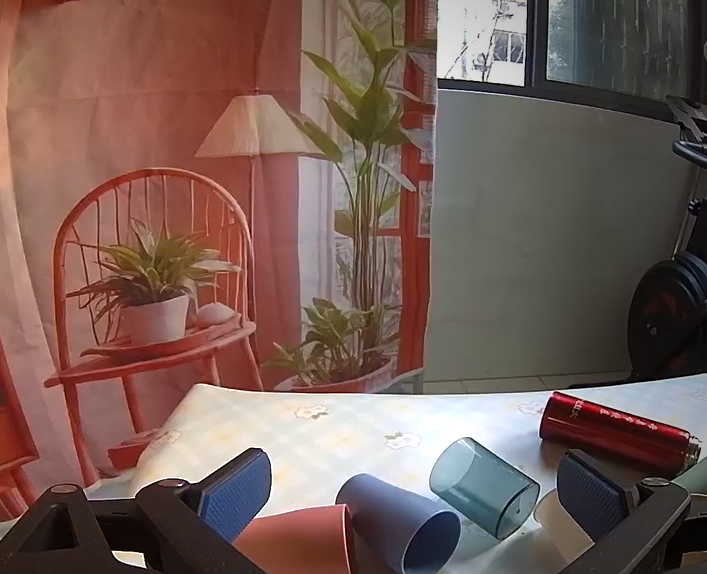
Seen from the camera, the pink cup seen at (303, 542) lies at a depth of 35.1 cm.
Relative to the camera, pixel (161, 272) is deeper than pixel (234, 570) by 83.7 cm.
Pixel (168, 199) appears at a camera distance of 87.4 cm.
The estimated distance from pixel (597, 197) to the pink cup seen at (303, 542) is 154.4 cm.
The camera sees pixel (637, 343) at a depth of 146.8 cm.
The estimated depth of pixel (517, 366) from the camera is 169.6 cm.
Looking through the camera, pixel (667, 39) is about 152.2 cm away.
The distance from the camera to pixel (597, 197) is 152.0 cm.
